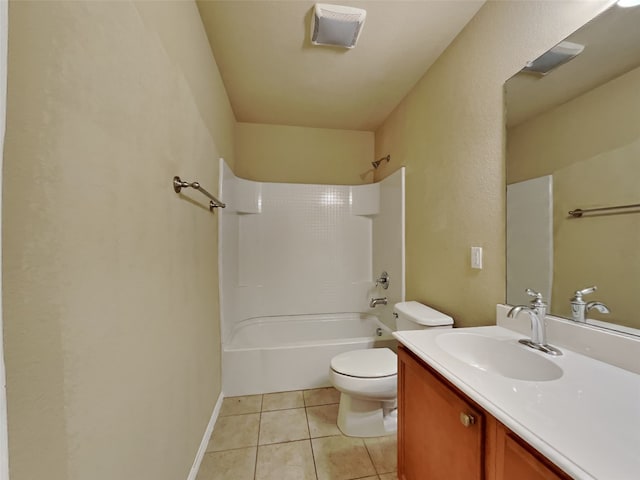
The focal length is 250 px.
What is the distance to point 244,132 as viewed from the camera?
8.89 ft

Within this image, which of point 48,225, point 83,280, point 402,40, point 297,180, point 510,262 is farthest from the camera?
point 297,180

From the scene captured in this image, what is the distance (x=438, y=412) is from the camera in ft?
2.80

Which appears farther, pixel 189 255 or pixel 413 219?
pixel 413 219

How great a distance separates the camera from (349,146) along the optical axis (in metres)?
2.92

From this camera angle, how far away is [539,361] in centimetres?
88

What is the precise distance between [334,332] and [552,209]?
218cm

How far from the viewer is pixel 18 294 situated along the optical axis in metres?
0.42

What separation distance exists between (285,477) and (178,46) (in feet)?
6.86

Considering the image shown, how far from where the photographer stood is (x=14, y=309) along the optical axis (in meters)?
0.41

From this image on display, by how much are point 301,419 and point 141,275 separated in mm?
1467

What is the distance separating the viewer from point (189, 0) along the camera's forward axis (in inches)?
47.4

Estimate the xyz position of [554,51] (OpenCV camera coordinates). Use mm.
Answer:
(936, -753, 1012)

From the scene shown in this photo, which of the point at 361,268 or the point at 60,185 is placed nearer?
the point at 60,185

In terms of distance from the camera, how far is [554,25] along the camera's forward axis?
3.30 feet

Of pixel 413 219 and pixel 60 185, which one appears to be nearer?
pixel 60 185

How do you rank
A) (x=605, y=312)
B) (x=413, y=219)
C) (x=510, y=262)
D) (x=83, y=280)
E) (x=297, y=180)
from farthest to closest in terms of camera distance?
(x=297, y=180), (x=413, y=219), (x=510, y=262), (x=605, y=312), (x=83, y=280)

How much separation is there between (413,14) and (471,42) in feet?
1.17

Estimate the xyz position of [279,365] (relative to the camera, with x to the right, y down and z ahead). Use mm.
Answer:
(-320, 992, 2002)

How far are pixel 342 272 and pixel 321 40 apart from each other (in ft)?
6.74

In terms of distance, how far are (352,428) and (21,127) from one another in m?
1.88

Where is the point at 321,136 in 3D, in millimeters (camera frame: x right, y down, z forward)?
(17, -1166, 2854)

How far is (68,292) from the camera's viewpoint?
1.73ft
